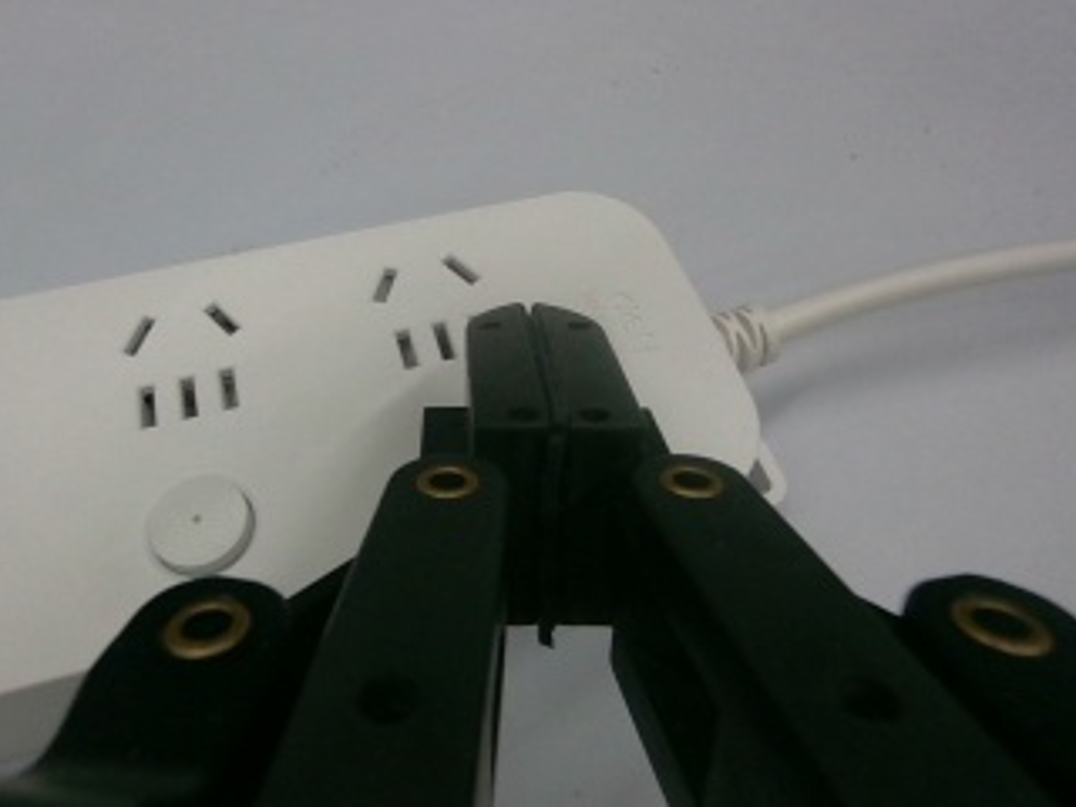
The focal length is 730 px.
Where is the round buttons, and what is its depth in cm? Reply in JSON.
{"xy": [203, 522], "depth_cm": 10.6}
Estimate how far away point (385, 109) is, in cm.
20.3
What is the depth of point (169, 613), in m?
0.06
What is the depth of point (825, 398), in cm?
16.0
